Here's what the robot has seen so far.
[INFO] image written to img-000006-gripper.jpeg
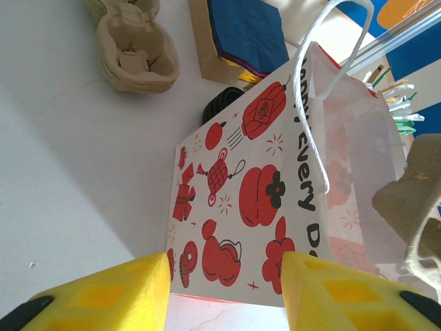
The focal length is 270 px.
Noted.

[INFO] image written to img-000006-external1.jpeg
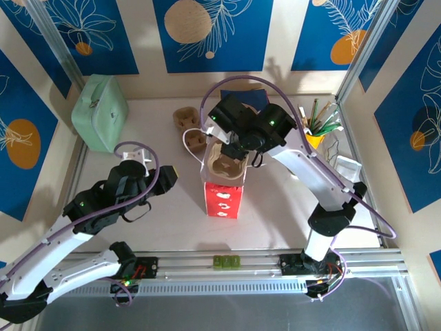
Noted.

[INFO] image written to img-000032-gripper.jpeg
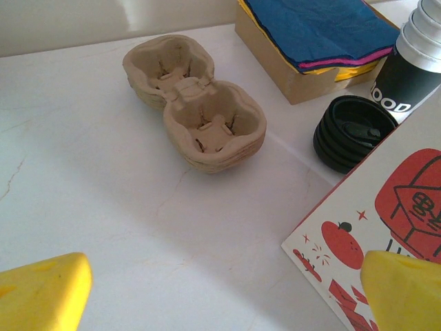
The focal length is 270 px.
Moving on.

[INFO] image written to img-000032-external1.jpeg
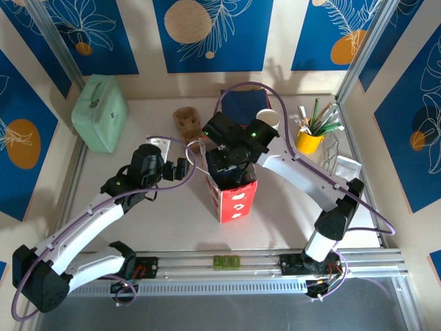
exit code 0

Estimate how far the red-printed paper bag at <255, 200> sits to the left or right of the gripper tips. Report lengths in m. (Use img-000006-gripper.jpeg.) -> In the left-right direction, the red-printed paper bag at <255, 200> is displaced from the claw by 0.027 m to the right.
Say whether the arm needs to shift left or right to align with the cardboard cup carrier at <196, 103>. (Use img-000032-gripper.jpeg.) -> With respect to the fingers, the cardboard cup carrier at <196, 103> is located on the left.
